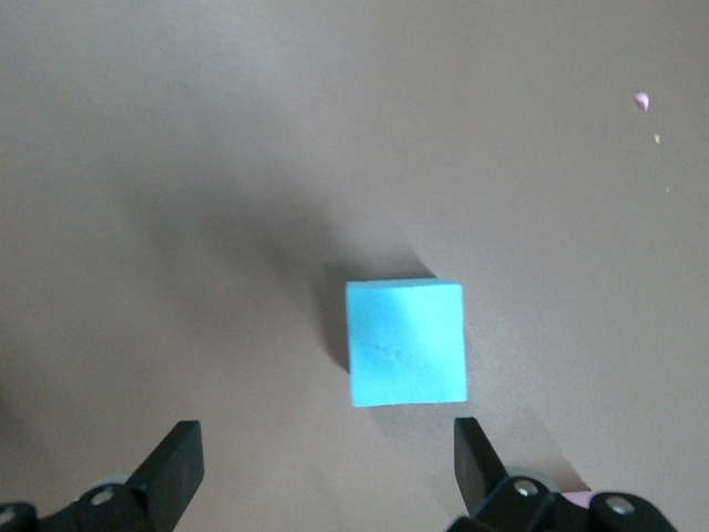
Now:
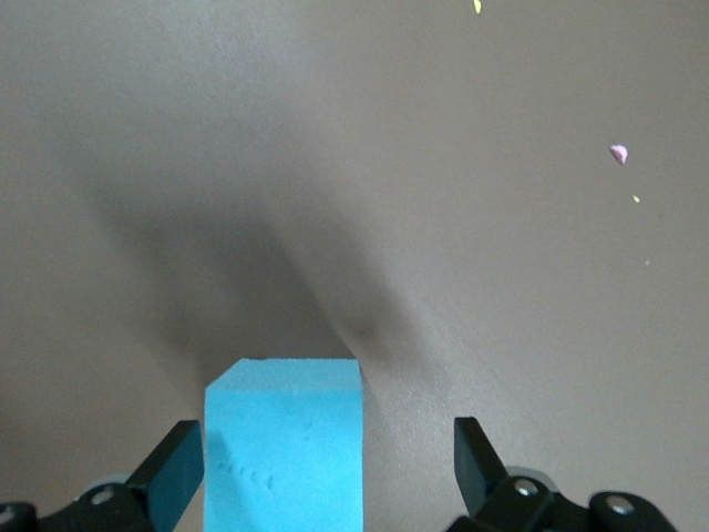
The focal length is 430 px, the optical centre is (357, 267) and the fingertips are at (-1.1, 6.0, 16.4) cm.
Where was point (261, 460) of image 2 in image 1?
[391, 339]
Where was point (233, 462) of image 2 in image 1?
[370, 341]
